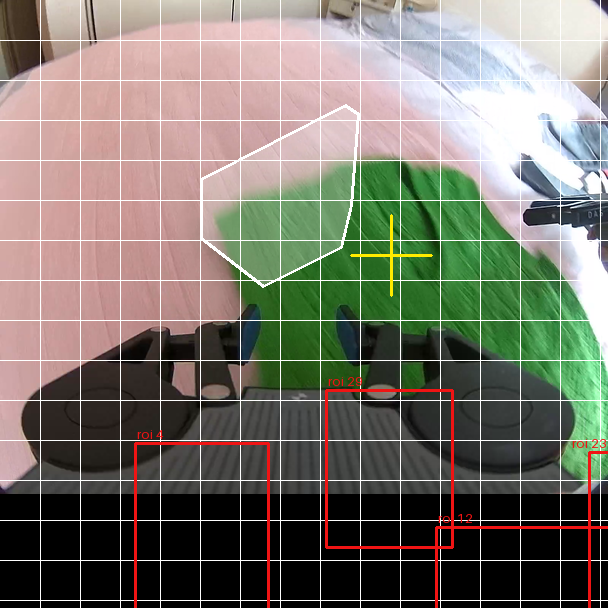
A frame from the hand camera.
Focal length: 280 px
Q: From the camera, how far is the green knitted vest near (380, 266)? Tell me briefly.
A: Depth: 22.3 centimeters.
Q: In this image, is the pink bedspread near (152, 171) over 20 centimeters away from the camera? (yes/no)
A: yes
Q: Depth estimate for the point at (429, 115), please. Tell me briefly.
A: The point at (429, 115) sits about 44.2 centimeters away.
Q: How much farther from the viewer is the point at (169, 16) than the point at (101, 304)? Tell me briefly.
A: By about 93.8 centimeters.
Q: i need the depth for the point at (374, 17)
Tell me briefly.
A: Maybe 83.2 centimeters.
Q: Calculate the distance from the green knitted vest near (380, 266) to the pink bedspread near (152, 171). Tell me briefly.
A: Roughly 24.7 centimeters in a straight line.
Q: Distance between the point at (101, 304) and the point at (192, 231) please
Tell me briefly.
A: My estimate is 10.1 centimeters.
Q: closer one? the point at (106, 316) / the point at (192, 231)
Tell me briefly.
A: The point at (106, 316) is closer to the camera.
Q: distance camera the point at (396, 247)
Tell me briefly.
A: Roughly 24.0 centimeters from the viewpoint.
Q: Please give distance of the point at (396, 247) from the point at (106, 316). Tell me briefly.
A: Just about 24.8 centimeters.
